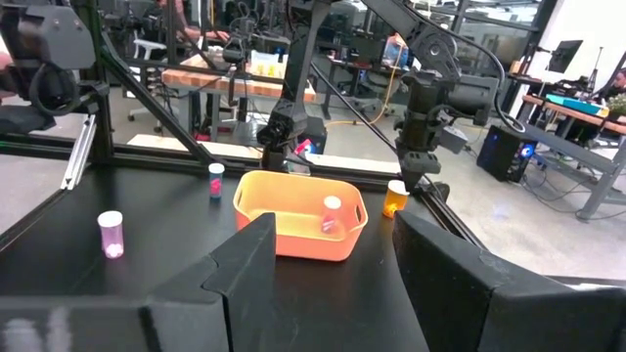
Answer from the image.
Along the viewing direction, how far away is the spot at pixel 63,228? Round it. Reply in plain English.
Answer:
18in from the camera.
Work out how far the spot at pixel 63,228 is from the spot at pixel 272,334. Round it. Reply in plain English.
Answer:
Estimated: 14in.
Can you tell how far the spot at pixel 125,203 is from the camera? Round it. Reply in plain English.
Answer:
Approximately 21in.
Quick one: depth of the spot at pixel 352,39? Round it. Reply in plain English.
Answer:
Its depth is about 140in.
I need the actual distance from the spot at pixel 544,75 to the spot at pixel 125,203, not the on-screen one. Round it. Reply in plain English.
Answer:
167in or so.
how far away is the spot at pixel 544,75 from the camera in this shot
Round it. Reply in plain English.
Answer:
Roughly 136in from the viewpoint.
Can you tell how far the spot at pixel 272,334 is from the camera? Round it. Reply in plain English.
Answer:
14in from the camera.
The spot at pixel 539,23: less than 76in from camera? (yes/no)
Answer:
no
